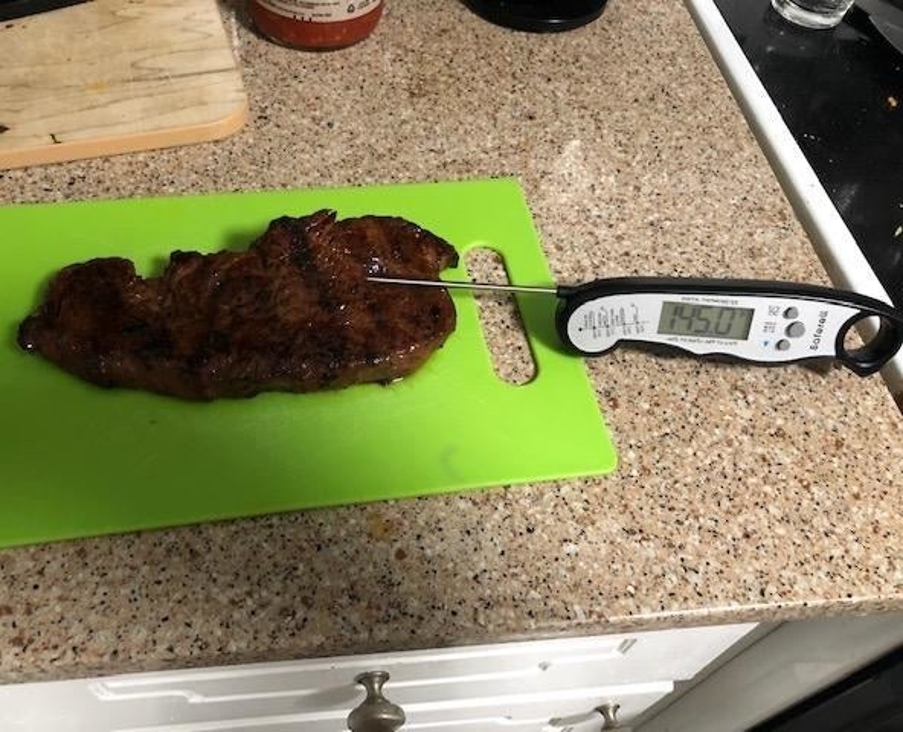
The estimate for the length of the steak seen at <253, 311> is 195 mm.
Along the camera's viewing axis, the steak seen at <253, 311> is 595 mm out.
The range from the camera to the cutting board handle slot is 633 mm.
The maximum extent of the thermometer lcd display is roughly 42 mm.
